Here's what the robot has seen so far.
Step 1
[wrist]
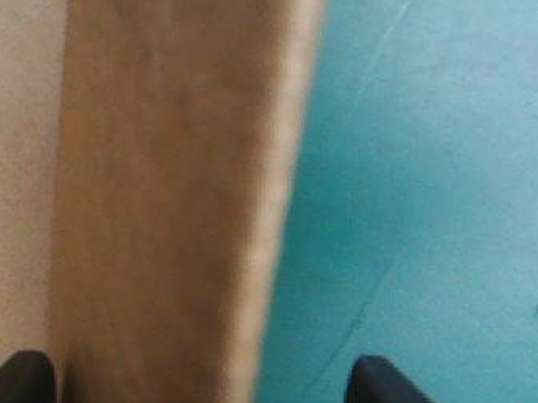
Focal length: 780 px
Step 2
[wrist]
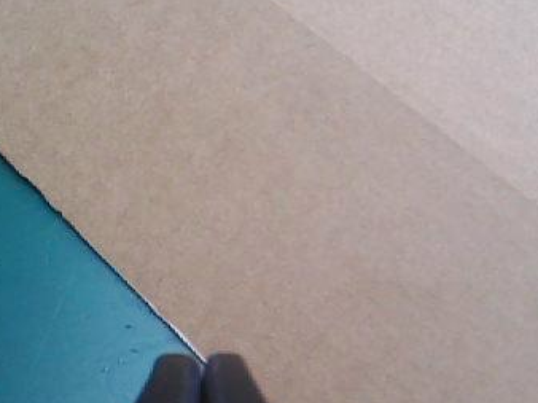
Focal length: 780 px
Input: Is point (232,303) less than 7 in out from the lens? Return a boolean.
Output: False
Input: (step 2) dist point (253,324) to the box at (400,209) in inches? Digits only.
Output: 2.4
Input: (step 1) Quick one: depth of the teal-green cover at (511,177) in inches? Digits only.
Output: 6.3
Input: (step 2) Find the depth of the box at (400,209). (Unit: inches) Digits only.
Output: 10.3
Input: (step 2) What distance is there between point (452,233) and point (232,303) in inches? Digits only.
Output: 2.9
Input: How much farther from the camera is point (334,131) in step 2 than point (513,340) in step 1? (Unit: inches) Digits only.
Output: 4.1
